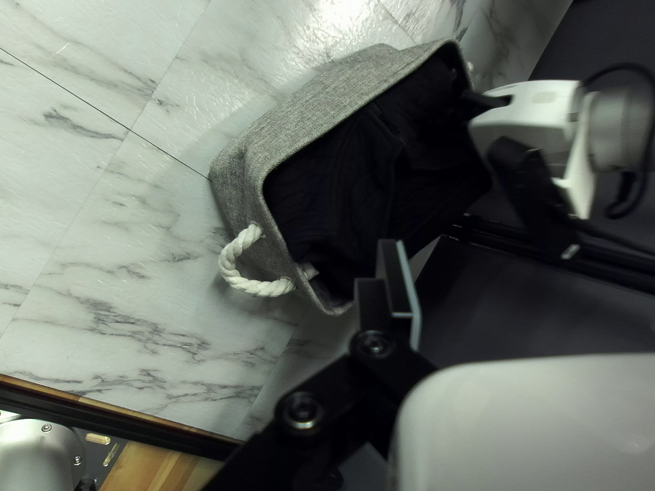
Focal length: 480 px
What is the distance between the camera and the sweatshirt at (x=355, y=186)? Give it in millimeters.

492 millimeters

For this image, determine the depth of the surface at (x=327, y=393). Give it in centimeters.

9.9 centimeters

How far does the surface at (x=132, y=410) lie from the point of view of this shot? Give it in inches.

22.0 inches

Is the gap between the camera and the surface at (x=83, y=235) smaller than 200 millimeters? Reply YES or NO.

NO

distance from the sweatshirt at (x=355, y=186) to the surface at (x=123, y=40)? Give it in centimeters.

26.8 centimeters

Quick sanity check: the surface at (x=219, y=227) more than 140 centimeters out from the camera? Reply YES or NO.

NO

